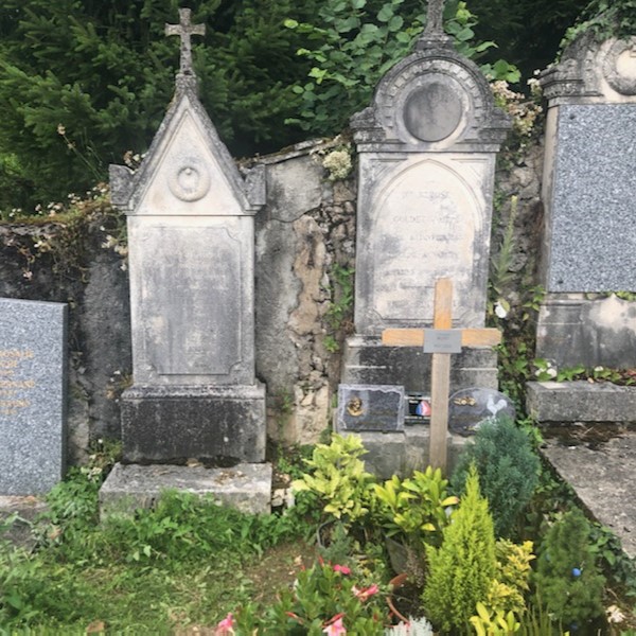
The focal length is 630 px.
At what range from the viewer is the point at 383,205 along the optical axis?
14.7 feet

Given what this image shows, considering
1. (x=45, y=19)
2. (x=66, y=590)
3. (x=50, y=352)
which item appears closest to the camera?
(x=66, y=590)

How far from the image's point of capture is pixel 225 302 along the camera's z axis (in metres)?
4.39

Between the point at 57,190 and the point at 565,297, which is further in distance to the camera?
the point at 57,190

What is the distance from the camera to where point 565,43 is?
4.56m

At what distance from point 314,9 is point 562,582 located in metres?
5.10

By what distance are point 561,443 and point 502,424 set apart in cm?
121

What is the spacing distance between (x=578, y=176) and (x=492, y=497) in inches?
103

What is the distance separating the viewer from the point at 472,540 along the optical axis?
8.55 feet

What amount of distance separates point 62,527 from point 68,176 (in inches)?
135

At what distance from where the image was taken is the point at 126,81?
5.44 meters

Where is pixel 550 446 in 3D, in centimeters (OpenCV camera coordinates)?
(161, 89, 432)

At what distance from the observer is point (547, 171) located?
187 inches

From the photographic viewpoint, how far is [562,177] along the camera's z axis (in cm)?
463

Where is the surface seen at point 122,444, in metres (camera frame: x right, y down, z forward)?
(-1.39, 0.90, 4.45)

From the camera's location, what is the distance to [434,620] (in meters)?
2.74

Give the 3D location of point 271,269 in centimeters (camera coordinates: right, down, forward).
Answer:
(-35, -37, 481)

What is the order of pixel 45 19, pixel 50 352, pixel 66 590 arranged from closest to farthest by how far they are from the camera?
pixel 66 590 → pixel 50 352 → pixel 45 19

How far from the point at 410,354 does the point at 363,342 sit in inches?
14.0

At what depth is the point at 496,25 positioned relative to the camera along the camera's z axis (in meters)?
6.53

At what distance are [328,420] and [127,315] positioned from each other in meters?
1.76

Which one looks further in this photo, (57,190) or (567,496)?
(57,190)

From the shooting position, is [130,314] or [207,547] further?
[130,314]
